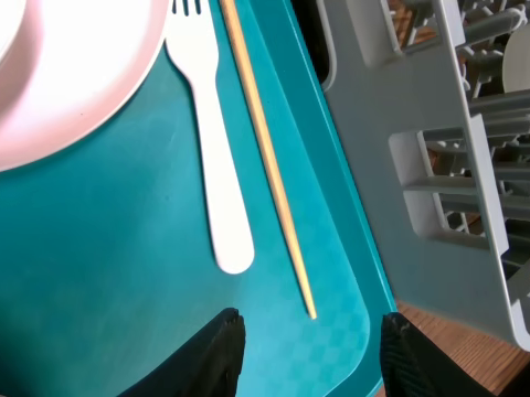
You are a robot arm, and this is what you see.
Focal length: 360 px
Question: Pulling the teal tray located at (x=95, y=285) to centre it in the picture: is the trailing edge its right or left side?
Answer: left

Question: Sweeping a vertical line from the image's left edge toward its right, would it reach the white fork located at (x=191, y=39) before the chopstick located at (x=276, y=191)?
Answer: yes

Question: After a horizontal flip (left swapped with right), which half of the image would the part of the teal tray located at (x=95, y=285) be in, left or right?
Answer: right

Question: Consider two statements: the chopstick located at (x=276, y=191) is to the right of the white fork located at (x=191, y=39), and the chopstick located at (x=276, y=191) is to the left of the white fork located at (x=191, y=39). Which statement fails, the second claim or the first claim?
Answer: the second claim

